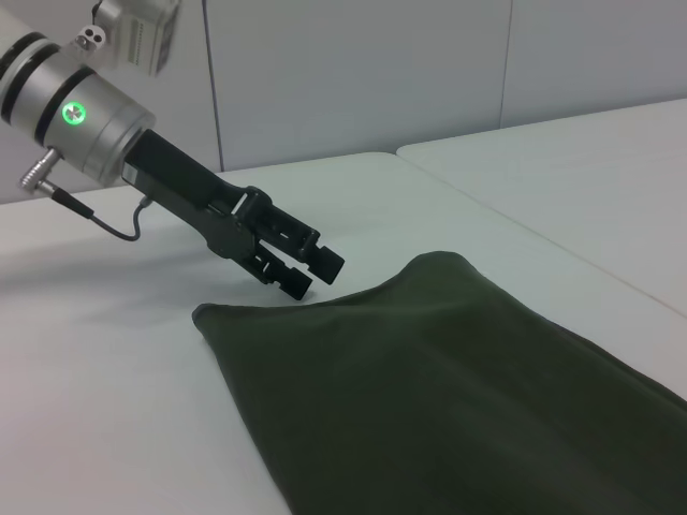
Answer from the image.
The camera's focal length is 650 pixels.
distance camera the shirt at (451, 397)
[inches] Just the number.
15.0
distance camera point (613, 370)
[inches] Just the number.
15.8
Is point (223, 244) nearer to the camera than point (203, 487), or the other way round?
point (203, 487)
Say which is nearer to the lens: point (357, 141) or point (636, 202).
point (636, 202)
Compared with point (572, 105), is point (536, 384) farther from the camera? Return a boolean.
False
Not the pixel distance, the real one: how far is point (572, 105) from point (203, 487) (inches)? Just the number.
32.2
